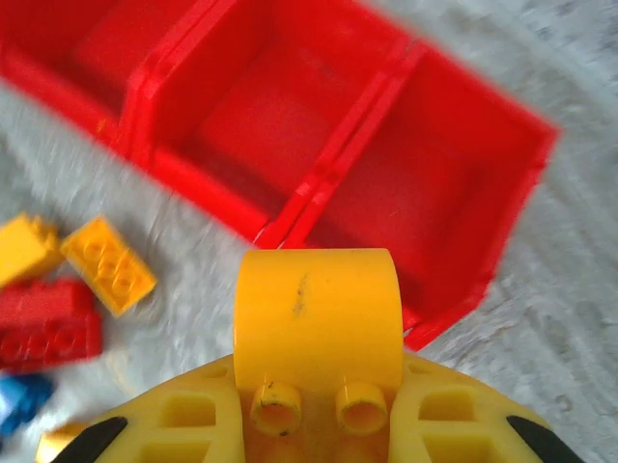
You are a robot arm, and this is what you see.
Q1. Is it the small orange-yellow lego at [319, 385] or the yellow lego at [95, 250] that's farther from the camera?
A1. the yellow lego

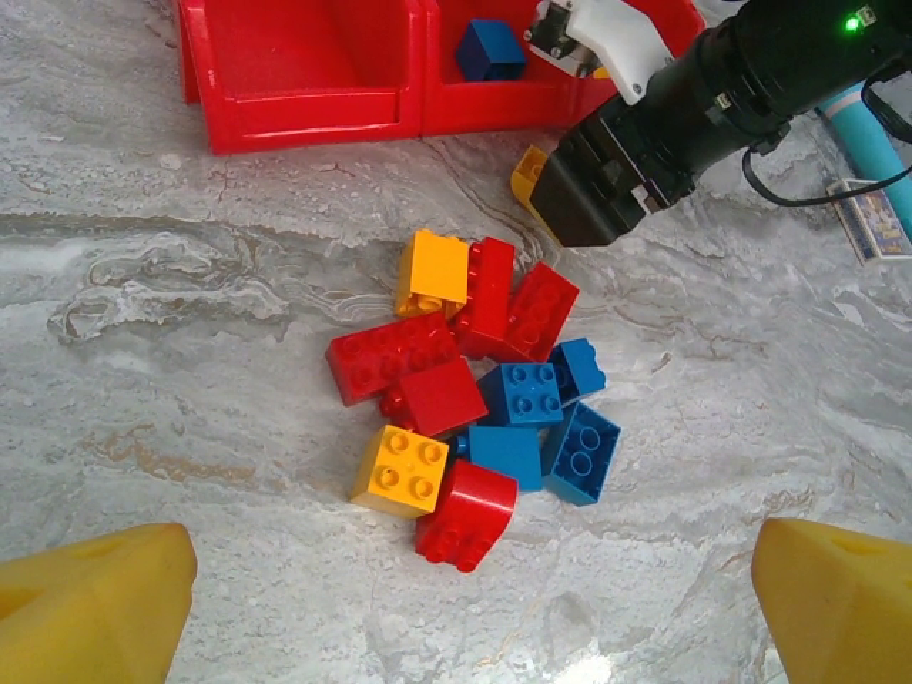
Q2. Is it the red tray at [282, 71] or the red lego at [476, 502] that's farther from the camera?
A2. the red tray

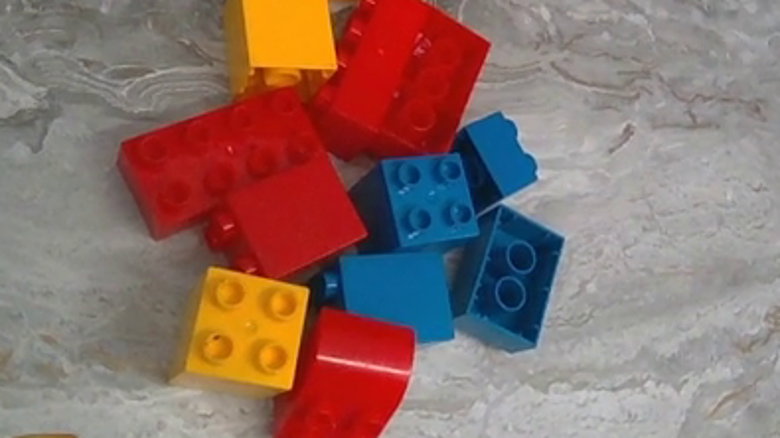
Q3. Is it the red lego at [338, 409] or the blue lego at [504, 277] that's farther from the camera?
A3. the blue lego

